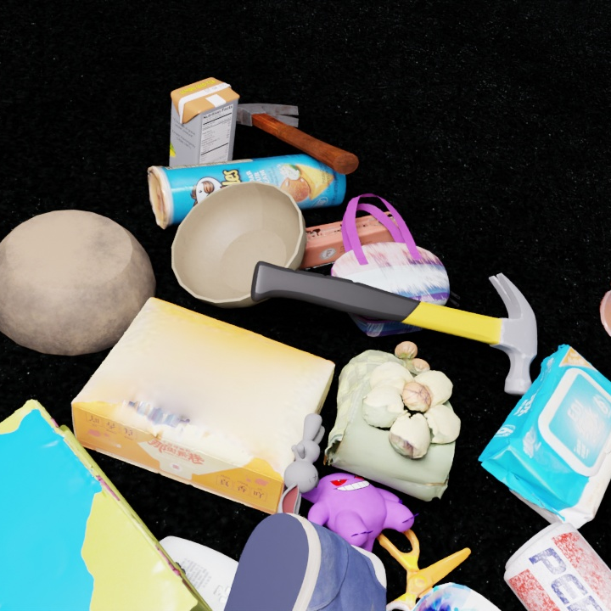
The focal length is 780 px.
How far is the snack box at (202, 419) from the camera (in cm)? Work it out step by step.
Edges: (99, 364), (302, 437)
Physical size across the line of sight ~ 19.9 cm
Apparent size = sqrt((302 - 99)**2 + (437 - 364)**2) = 216 px
Distance = focal length * physical size / apparent size = 780 * 19.9 / 216 = 71.9 cm
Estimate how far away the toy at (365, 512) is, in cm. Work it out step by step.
Edges: (320, 479), (409, 529)
Physical size across the line of sight ~ 9.0 cm
Apparent size = sqrt((409 - 320)**2 + (529 - 479)**2) = 102 px
Distance = focal length * physical size / apparent size = 780 * 9.0 / 102 = 68.8 cm
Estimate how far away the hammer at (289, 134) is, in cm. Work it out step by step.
Edges: (238, 105), (358, 164)
Physical size across the line of sight ~ 17.0 cm
Apparent size = sqrt((358 - 238)**2 + (164 - 105)**2) = 134 px
Distance = focal length * physical size / apparent size = 780 * 17.0 / 134 = 99.0 cm
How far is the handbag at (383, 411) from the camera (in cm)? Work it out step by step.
Edges: (406, 340), (406, 494)
Physical size across the line of sight ~ 14.5 cm
Apparent size = 494 - 340 = 154 px
Distance = focal length * physical size / apparent size = 780 * 14.5 / 154 = 73.4 cm
